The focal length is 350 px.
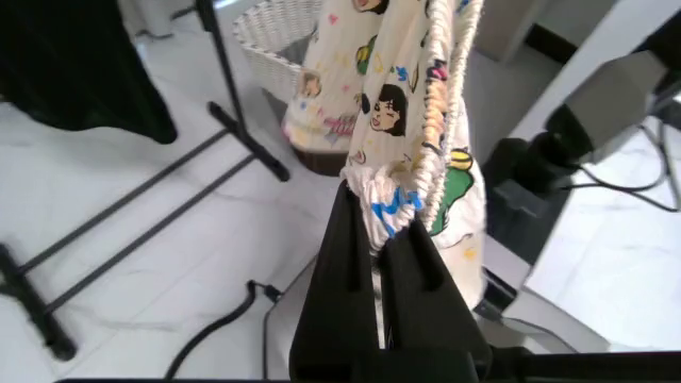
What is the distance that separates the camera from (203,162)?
1116mm

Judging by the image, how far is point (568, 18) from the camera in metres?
1.384

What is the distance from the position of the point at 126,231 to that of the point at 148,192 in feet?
0.437

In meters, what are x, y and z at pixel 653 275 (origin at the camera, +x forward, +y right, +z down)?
(1.026, 0.948, 0.247)

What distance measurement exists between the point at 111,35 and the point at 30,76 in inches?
9.80

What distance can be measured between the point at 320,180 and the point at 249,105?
1.308 feet

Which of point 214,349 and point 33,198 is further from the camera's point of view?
point 33,198

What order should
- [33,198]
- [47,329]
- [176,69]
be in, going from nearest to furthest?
[47,329], [33,198], [176,69]

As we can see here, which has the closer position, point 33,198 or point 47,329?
point 47,329

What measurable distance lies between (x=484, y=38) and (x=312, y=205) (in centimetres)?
105.2

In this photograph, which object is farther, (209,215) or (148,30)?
(148,30)

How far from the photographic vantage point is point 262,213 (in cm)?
104.9

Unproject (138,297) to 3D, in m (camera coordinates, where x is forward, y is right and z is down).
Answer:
(0.909, -0.523, 0.277)

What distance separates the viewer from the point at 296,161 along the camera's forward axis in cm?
114.5

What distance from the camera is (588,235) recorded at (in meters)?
1.071

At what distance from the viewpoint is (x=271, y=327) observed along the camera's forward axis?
0.662 m

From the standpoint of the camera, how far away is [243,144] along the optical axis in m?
1.158

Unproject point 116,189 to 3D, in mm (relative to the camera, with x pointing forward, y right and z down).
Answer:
(1053, -674, -8)

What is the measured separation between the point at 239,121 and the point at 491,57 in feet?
3.613

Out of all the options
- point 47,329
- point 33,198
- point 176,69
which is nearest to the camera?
point 47,329

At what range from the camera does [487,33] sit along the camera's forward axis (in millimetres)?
1423

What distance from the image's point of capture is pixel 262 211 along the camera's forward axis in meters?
1.051

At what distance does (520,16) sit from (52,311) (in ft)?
5.764
